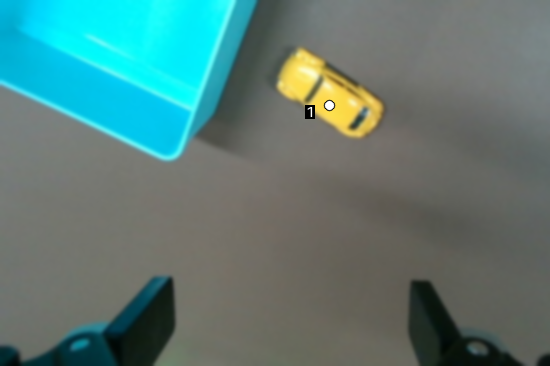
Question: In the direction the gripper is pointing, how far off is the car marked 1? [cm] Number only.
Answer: 21.6

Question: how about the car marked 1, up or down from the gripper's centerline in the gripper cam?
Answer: up

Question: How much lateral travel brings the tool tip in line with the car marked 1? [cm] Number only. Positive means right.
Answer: 2.1

